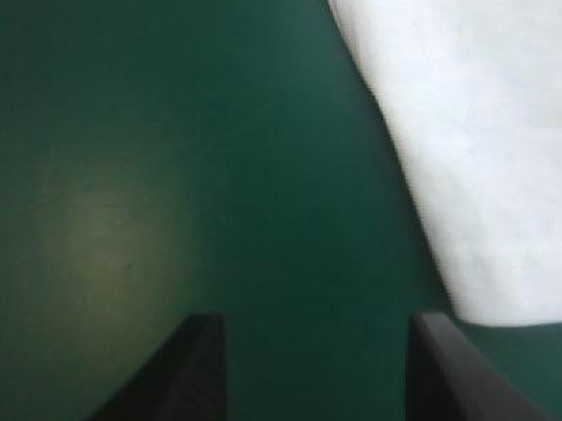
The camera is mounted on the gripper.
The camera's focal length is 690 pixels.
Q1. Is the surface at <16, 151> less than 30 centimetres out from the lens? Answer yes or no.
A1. Yes.

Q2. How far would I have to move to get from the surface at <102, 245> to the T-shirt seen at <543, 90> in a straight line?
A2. The straight-line distance between the surface at <102, 245> and the T-shirt seen at <543, 90> is 13.0 centimetres.

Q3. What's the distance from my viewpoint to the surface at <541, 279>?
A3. The surface at <541, 279> has a depth from the camera of 18.3 centimetres.

